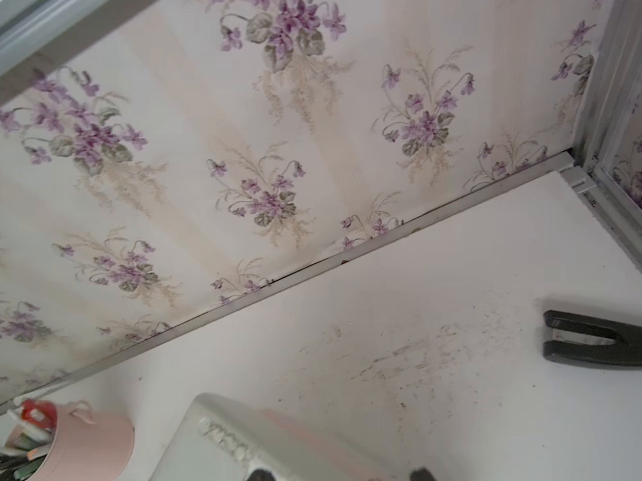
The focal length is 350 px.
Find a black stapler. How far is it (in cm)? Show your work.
Position in the image: (605, 343)
Opposite edges: (602, 367), (610, 321)
Span in the image = √((610 - 602)² + (367 - 321)²) = 47 px
Physical span ≈ 4.4 cm
Depth = focal length × physical span / span in the image = 350 × 4.4 / 47 = 32.8 cm
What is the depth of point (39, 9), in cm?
25.0
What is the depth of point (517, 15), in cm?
35.7
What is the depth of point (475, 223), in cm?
47.8
